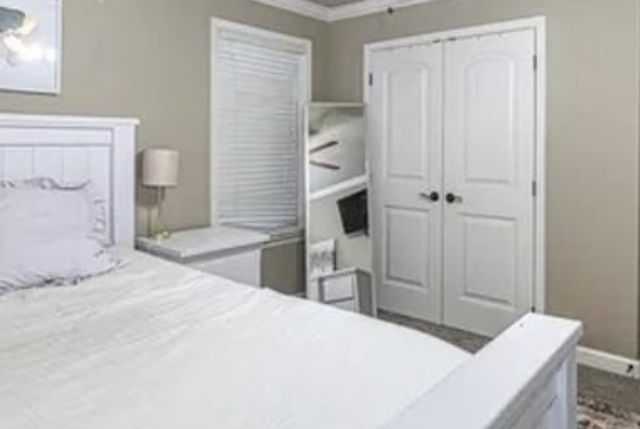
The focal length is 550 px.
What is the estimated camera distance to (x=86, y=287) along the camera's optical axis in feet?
6.44

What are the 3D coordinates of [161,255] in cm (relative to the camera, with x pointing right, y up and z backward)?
(-85, -22, -288)

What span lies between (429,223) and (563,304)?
98cm

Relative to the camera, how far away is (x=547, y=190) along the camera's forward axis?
3.43 metres

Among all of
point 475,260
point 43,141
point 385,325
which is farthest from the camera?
point 475,260

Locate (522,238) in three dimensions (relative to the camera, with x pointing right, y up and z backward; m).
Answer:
(1.27, -0.15, -3.56)

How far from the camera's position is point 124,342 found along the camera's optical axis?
4.80 ft

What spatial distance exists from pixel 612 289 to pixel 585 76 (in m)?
1.23

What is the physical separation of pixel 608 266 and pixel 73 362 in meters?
2.97

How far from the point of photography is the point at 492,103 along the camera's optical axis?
3.59 m

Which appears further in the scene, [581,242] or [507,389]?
[581,242]

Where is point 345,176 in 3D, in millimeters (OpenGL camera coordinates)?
(178, 286, -4021)

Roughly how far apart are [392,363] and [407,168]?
111 inches

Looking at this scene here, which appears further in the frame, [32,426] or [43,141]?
[43,141]

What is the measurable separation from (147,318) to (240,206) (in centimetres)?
215

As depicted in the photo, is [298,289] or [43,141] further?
[298,289]

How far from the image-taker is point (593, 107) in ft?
10.6

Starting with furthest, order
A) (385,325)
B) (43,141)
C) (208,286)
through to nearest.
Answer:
(43,141) > (208,286) > (385,325)

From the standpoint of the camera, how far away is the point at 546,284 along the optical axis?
138 inches

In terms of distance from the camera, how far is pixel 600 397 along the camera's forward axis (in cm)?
293

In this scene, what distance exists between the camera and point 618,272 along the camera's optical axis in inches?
127

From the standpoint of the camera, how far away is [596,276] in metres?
3.31

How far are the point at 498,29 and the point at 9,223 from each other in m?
3.02
